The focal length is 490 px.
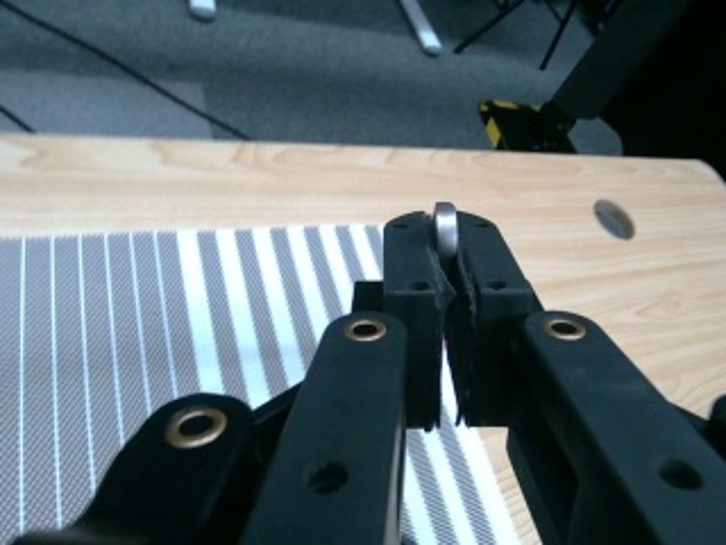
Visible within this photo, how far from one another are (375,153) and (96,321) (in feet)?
0.785

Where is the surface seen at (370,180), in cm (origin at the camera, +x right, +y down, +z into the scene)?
(0.7, -7.2, 38.9)

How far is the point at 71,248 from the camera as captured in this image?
0.286 m

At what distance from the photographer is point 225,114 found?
1311 mm

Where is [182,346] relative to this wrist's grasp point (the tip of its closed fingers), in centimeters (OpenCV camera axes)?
(-11.1, 4.4, 16.7)

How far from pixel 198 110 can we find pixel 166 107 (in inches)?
2.98

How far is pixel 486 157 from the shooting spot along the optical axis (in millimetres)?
454

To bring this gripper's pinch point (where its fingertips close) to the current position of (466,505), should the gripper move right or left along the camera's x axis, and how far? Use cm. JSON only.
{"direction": "right", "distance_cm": 4.4}

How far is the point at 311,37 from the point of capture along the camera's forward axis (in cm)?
161.5

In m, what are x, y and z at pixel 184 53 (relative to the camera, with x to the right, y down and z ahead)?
(-0.483, -0.599, 1.388)

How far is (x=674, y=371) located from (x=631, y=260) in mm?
111

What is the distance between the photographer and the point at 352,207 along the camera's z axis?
1.202 ft

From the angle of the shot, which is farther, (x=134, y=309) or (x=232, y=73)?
(x=232, y=73)

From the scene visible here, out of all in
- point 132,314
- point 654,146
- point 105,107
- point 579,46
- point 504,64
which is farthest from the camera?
point 579,46

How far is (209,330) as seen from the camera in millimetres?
283

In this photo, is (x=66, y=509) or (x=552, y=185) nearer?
(x=66, y=509)

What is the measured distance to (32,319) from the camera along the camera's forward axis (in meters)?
0.260

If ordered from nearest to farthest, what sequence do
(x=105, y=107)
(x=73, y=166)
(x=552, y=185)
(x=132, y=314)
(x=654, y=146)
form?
(x=132, y=314)
(x=73, y=166)
(x=552, y=185)
(x=105, y=107)
(x=654, y=146)

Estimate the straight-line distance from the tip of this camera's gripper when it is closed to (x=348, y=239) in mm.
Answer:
244

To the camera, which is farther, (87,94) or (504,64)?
(504,64)

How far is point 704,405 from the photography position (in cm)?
37.0

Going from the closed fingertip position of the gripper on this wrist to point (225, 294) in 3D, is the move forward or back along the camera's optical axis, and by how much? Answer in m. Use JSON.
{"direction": "forward", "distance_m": 0.192}

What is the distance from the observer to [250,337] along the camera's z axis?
11.35 inches

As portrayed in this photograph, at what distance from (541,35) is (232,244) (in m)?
2.354

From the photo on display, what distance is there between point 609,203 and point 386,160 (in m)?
0.243

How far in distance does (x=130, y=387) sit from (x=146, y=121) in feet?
3.745

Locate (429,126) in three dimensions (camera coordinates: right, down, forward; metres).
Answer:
(0.216, -0.467, 1.560)
